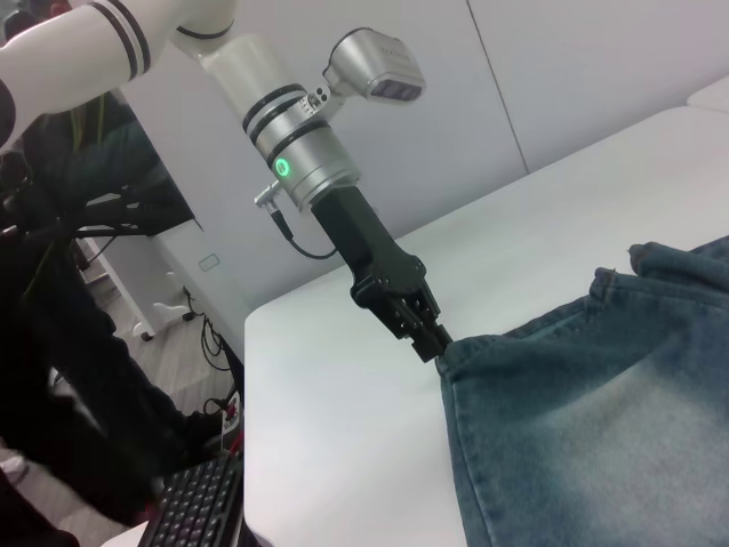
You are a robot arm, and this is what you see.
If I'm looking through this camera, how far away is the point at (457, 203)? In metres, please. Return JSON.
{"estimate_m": 0.887}

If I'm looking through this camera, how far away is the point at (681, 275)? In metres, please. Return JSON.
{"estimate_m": 0.516}

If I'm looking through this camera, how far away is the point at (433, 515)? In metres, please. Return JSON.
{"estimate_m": 0.420}

